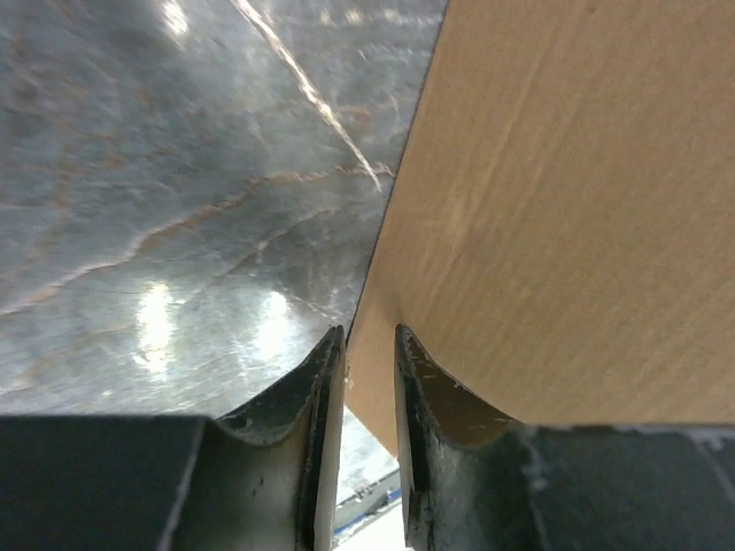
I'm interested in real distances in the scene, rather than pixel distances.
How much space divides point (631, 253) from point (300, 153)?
0.08 metres

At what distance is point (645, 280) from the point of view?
9.7 cm

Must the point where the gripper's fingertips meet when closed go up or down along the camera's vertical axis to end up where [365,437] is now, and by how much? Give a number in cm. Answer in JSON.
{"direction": "down", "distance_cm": 8.2}

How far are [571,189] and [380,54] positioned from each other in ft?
0.18

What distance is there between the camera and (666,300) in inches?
3.75

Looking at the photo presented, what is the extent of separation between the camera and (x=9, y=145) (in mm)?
74

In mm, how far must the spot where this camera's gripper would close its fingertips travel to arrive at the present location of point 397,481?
320

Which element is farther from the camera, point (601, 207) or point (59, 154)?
point (601, 207)

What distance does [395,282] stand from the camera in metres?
0.15

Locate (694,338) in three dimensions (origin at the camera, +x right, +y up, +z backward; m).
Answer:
(0.067, -0.013, -0.093)

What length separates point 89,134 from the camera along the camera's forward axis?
0.08m

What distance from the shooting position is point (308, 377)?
0.10 meters

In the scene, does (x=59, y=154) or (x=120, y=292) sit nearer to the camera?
(x=59, y=154)

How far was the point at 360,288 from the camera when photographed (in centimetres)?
16.6

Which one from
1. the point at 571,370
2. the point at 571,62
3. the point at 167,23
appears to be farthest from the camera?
the point at 571,370

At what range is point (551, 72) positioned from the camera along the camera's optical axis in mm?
99

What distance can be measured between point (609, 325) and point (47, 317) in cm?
12.8

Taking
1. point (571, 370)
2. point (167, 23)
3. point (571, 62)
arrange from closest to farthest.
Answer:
point (167, 23) → point (571, 62) → point (571, 370)

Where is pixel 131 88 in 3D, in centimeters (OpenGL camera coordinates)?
(-4.3, 3.3, -7.9)

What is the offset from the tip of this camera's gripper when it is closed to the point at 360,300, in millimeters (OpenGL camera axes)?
(-3, 11, -22)

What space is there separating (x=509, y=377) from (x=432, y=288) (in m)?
0.04

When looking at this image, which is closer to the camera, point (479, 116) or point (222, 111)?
point (222, 111)

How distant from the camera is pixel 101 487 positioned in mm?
31

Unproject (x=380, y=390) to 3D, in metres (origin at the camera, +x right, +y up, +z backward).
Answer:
(0.002, -0.045, -0.177)

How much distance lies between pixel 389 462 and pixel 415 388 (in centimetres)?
29.3

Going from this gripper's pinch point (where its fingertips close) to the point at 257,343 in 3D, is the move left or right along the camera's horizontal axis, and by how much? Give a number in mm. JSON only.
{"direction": "left", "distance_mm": 37}

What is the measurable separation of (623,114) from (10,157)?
11.4 centimetres
